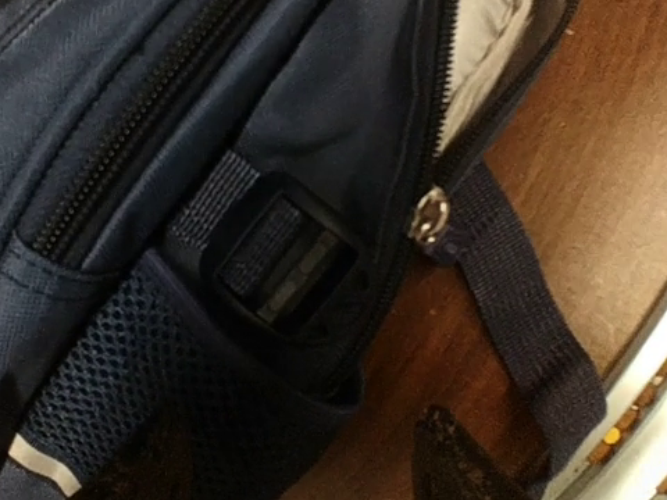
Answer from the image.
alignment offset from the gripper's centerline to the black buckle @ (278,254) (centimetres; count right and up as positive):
(-1, 3)
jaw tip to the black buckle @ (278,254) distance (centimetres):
4
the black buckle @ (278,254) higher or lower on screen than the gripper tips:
higher
